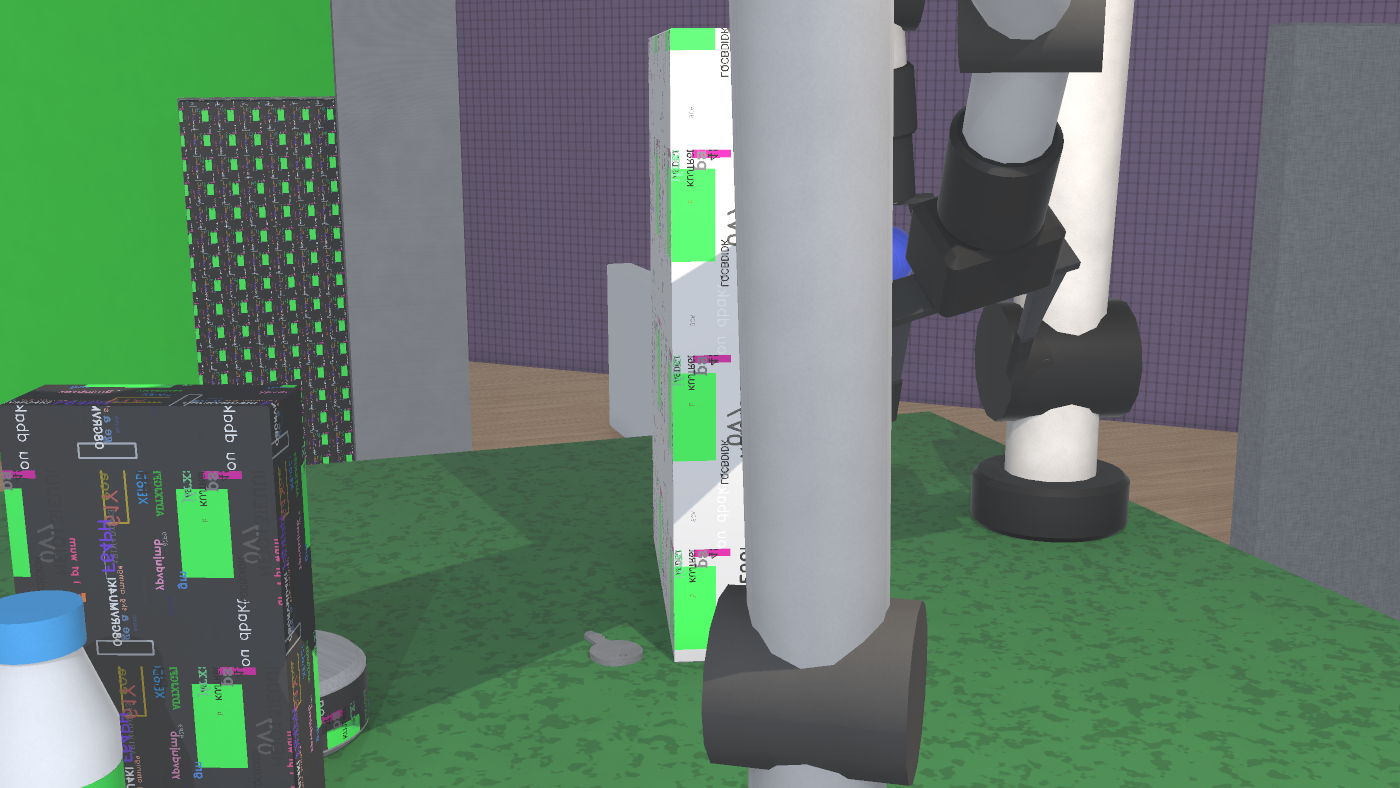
### Does the camera see the key at (613, 650) from a shorter distance than point (40, 641)?
1: Yes 2: No
2

### I need to know if point (136, 175) is closer than 2000 mm to the camera.
1: No 2: Yes
1

### Guess how far point (737, 785) is from the lens.
1: 626 mm 2: 329 mm
1

### How far from the camera would you say point (549, 536) is?
1: 687 mm 2: 962 mm
2

### depth check: point (1023, 389) vs point (124, 602), which is farther
1: point (1023, 389) 2: point (124, 602)
1

